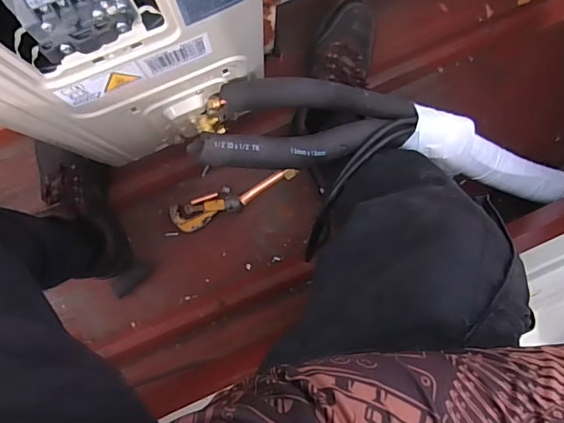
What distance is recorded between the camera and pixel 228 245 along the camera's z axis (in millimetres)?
880

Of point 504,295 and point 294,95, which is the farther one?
point 294,95

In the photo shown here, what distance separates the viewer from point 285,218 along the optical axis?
877 mm

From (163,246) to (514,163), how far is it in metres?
0.632

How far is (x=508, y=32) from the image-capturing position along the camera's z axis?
2.757 feet

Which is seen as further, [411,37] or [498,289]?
[411,37]

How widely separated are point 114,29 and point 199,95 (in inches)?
7.71

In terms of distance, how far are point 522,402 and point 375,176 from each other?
0.996 feet

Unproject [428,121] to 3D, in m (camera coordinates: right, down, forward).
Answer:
(0.197, -0.121, 0.604)

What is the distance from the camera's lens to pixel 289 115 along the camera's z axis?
861mm

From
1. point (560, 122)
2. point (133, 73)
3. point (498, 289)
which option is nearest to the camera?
point (498, 289)

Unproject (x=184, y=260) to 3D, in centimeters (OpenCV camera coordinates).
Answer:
(-18.4, 9.4, 88.2)

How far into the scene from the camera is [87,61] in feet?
1.229

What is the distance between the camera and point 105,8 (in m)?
0.335

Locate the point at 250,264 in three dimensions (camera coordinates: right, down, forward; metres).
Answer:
(-0.058, 0.102, 0.878)

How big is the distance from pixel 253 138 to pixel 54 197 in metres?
0.417

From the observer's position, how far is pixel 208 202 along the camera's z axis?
0.865m

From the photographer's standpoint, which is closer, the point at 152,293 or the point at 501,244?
the point at 501,244

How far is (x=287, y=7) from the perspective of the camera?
34.18 inches

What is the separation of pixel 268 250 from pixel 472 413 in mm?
637

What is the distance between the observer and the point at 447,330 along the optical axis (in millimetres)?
347

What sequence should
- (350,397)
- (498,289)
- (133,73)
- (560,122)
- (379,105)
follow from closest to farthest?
(350,397) → (498,289) → (133,73) → (379,105) → (560,122)

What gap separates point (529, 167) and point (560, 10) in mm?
367
